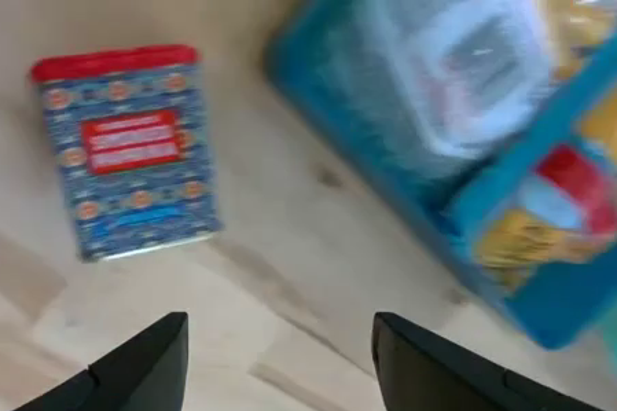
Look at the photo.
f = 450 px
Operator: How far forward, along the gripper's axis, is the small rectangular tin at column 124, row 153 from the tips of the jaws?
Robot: 86 mm
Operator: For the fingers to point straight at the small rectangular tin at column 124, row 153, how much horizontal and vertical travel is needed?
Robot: 59 mm to the left, 31 mm up
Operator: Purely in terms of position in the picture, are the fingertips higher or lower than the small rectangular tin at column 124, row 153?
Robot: lower
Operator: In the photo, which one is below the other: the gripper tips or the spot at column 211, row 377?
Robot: the spot at column 211, row 377
